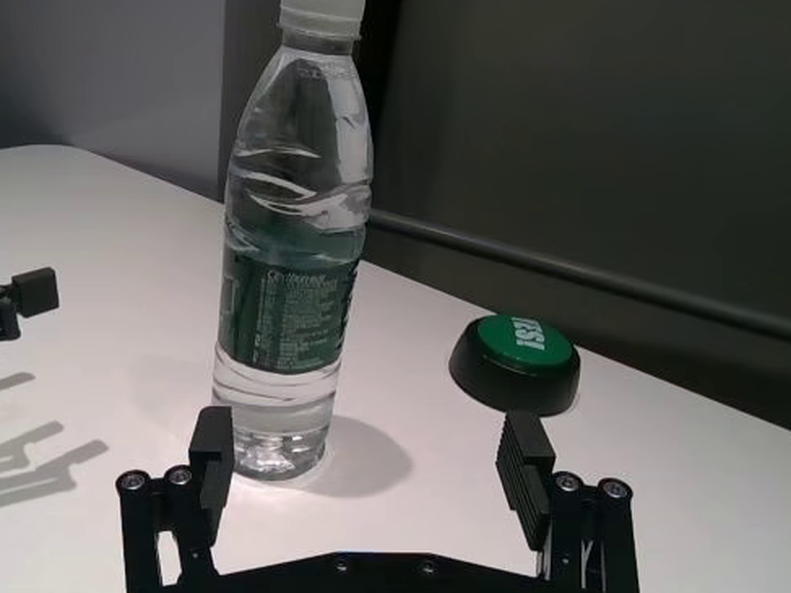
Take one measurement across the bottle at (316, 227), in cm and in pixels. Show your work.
True span ≈ 5.7 cm
Edges: (227, 222), (365, 231)
Span in pixels = sqrt((365 - 227)^2 + (231 - 222)^2) = 138 px
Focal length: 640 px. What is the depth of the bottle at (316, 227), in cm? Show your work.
Distance = focal length * true span / span in pixels = 640 * 5.7 / 138 = 26.4 cm
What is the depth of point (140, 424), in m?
0.343
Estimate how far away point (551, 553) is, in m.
0.130
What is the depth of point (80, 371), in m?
0.376
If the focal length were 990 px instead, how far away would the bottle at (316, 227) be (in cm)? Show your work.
Distance = focal length * true span / span in pixels = 990 * 5.7 / 138 = 40.9 cm
